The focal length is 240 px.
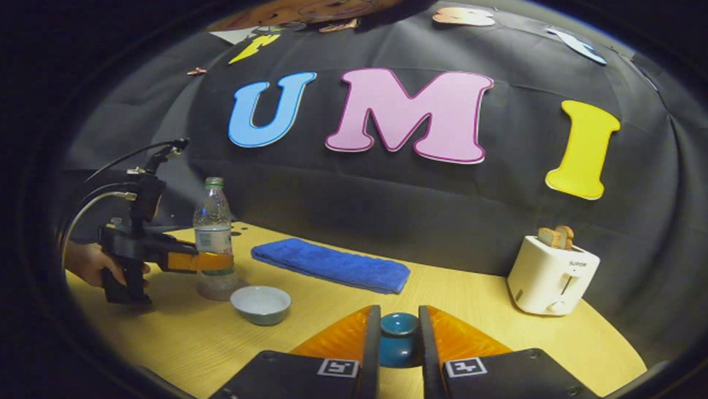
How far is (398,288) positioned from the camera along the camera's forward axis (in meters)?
0.40

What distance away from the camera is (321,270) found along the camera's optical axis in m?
0.46

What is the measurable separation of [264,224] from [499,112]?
0.80 metres

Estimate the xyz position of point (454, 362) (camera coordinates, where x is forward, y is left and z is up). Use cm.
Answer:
(5.7, -3.3, -6.6)

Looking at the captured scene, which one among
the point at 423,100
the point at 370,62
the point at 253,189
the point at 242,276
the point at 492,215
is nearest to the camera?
the point at 242,276

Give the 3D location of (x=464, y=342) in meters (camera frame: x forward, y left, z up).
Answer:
(0.076, -0.047, -0.073)

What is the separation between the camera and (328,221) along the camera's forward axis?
2.144 ft

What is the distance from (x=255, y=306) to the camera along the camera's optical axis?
0.924 ft

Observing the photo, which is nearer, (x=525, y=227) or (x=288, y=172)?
(x=525, y=227)

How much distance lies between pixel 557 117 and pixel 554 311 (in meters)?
0.51

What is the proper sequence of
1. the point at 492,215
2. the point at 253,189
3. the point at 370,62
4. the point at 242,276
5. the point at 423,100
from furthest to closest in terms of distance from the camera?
the point at 253,189, the point at 370,62, the point at 423,100, the point at 492,215, the point at 242,276

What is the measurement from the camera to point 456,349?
7.2 centimetres

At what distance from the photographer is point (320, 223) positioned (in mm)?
668

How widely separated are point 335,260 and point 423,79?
0.57m

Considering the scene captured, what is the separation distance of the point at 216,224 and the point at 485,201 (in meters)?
0.53

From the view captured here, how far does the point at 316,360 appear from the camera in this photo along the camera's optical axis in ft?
0.22

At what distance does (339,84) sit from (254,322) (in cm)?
67.4

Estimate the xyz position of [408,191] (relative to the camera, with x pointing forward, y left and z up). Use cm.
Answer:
(54.2, -13.1, 2.4)

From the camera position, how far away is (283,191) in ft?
2.31

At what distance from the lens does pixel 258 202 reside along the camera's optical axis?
2.472 ft

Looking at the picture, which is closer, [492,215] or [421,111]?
[492,215]

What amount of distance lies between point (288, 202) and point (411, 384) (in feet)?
2.09

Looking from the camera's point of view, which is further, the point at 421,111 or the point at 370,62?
the point at 370,62
